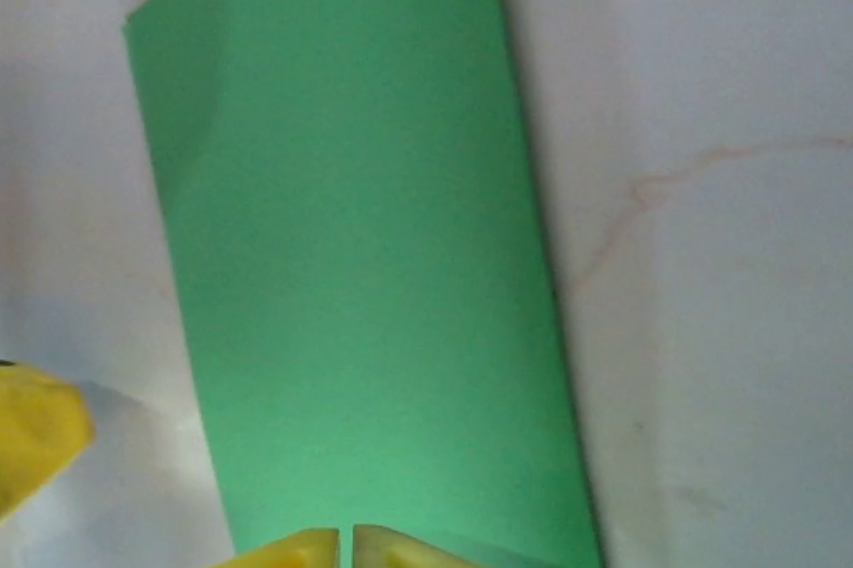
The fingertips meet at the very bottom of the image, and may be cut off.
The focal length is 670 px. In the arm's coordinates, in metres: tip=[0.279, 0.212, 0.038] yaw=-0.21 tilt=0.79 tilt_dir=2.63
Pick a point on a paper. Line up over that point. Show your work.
Paper: at (358, 272)
Where the gripper would land: (458, 491)
Error right in the picture: about -0.023 m
Error up in the picture: about 0.034 m
Picture right, in the arm's axes = (cos(yaw), sin(yaw)) = (cos(-0.21), sin(-0.21)) = (0.978, -0.208)
Picture up, in the arm's axes = (-sin(yaw), cos(yaw)) = (0.208, 0.978)
Move = error right * picture right + error up * picture up = -0.023 * (0.978, -0.208) + 0.034 * (0.208, 0.978) = (-0.015, 0.038) m
New position = tip + move = (0.279, 0.212) + (-0.015, 0.038) = (0.264, 0.250) m
Length of the move = sqrt((-0.015)^2 + 0.038^2) = 0.041 m
Lined up to begin with (within 0.02 m)? 0.041 >= 0.02, so no
